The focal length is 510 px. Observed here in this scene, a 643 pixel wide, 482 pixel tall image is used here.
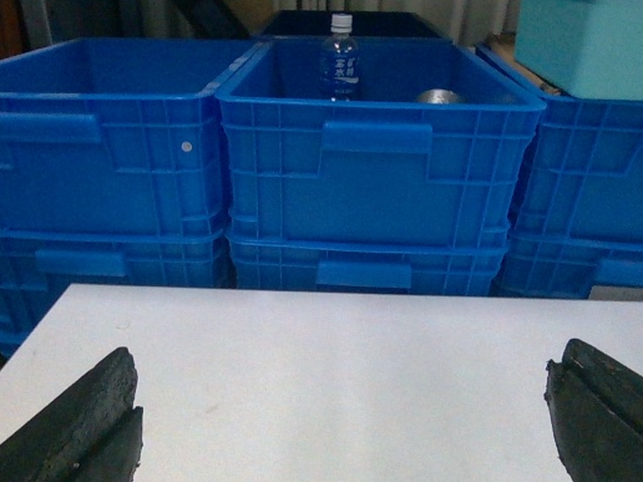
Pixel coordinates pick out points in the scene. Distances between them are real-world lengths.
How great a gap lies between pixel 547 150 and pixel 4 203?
588 millimetres

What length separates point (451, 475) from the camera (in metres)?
0.37

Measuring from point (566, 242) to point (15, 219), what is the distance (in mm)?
619

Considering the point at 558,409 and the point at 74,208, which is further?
the point at 74,208

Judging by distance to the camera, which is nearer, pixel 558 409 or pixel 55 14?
pixel 558 409

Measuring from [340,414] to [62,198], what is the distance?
1.206 ft

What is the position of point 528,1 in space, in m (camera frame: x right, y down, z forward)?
(0.249, -0.288, 0.618)

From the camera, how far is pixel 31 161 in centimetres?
50.9

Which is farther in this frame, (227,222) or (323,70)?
(323,70)

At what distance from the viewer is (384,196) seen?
1.725 feet

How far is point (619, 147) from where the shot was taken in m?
0.53

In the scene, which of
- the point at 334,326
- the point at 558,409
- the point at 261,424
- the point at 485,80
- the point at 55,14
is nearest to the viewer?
the point at 558,409

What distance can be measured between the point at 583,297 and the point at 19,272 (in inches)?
26.57

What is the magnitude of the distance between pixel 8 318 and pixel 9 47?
20.51 inches

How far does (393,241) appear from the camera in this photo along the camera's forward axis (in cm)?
55.3

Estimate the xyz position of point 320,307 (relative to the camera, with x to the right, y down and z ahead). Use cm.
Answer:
(-0.1, 7.1, 53.9)

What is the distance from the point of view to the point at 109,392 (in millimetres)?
88

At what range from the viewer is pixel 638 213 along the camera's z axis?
1.850ft

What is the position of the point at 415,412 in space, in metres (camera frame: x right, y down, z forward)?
(0.078, 0.144, 0.419)

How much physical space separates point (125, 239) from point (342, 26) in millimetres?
454

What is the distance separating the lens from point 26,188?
526mm

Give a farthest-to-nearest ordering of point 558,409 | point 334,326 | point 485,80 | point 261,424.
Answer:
point 485,80
point 334,326
point 261,424
point 558,409

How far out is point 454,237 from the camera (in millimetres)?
546
